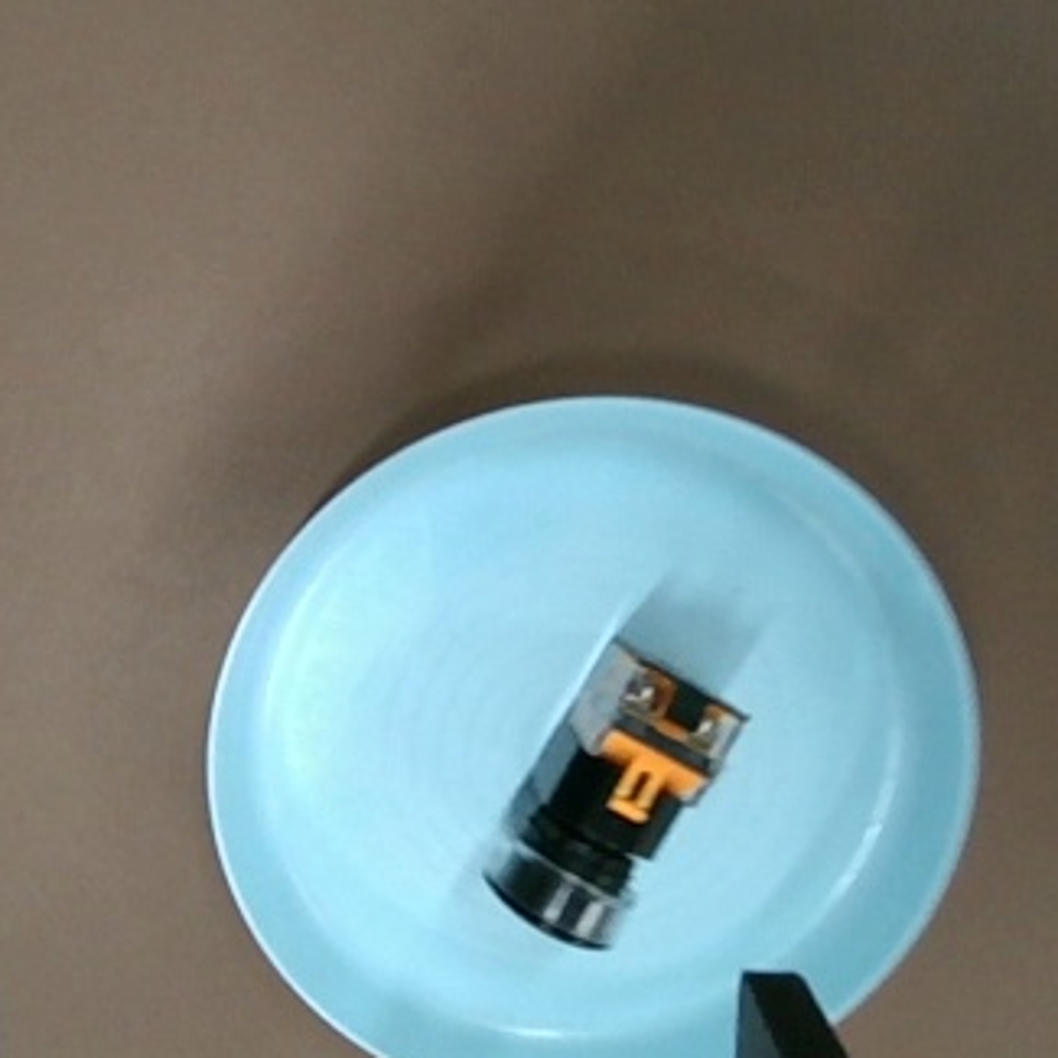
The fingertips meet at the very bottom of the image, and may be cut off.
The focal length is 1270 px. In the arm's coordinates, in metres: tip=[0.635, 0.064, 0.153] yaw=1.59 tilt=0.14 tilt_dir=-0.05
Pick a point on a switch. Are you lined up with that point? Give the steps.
Switch: pixel (626, 805)
Going straight down, the gripper lands at: (409, 683)
Offset right in the image ≈ 0.049 m
Offset up in the image ≈ -0.019 m
Image right, in the arm's axes = (cos(yaw), sin(yaw)) = (cos(1.59), sin(1.59)) = (-0.019, 1.000)
Image up, in the arm's axes = (-sin(yaw), cos(yaw)) = (-1.000, -0.019)
Move = offset right × image right + offset up × image up = 0.049 × (-0.019, 1.000) + (-0.019) × (-1.000, -0.019) = (0.018, 0.049) m
New position = tip + move = (0.635, 0.064) + (0.018, 0.049) = (0.653, 0.113) m
Distance to move = √(0.018² + 0.049²) = 0.052 m
Lined up (within 0.02 m)? 0.052 ≥ 0.02, so no
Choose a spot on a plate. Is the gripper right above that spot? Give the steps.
Plate: pixel (372, 747)
Going straight down, the gripper lands at: (409, 683)
Offset right in the image ≈ -0.009 m
Offset up in the image ≈ -0.017 m
Image right, in the arm's axes = (cos(yaw), sin(yaw)) = (cos(1.59), sin(1.59)) = (-0.019, 1.000)
Image up, in the arm's axes = (-sin(yaw), cos(yaw)) = (-1.000, -0.019)
Move = offset right × image right + offset up × image up = -0.009 × (-0.019, 1.000) + (-0.017) × (-1.000, -0.019) = (0.017, -0.009) m
New position = tip + move = (0.635, 0.064) + (0.017, -0.009) = (0.652, 0.055) m
Distance to move = √(0.017² + (-0.009)²) = 0.019 m
Lined up (within 0.02 m)? 0.019 < 0.02, so yes
